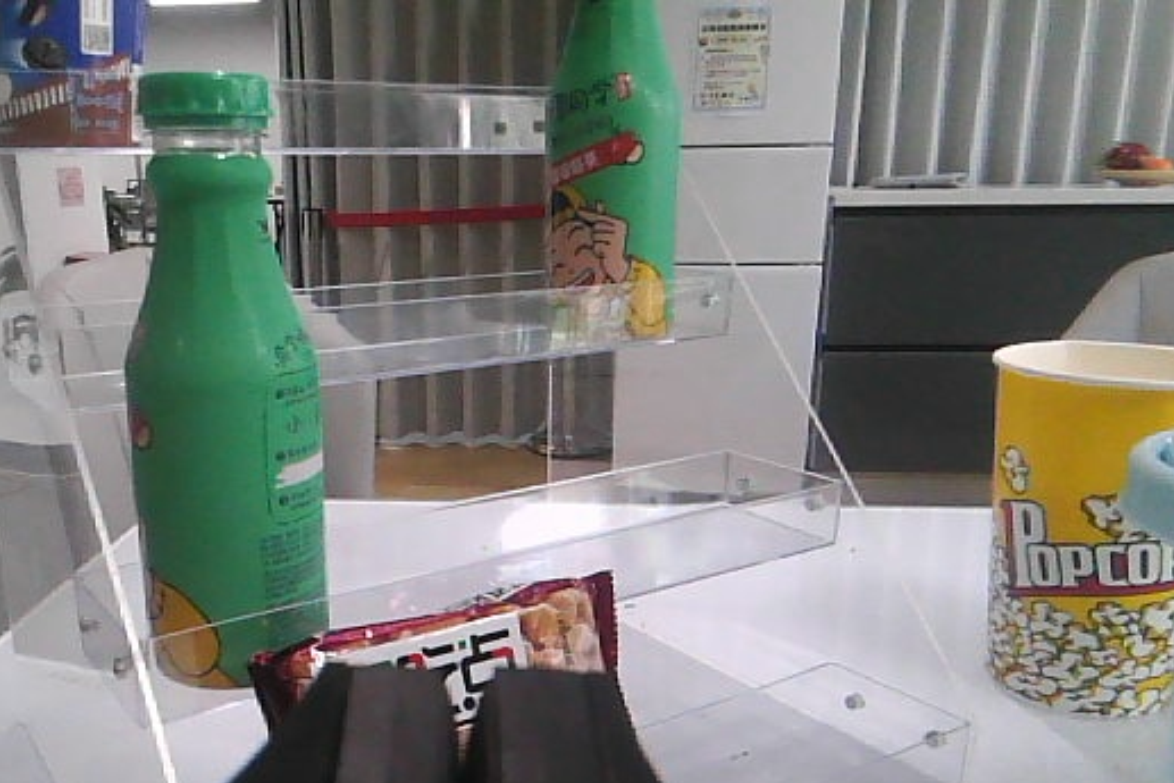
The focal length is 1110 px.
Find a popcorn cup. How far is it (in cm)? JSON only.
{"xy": [1084, 584], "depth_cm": 55.2}
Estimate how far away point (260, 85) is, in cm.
35.2
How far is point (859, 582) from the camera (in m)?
0.768
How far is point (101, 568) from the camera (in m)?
0.380
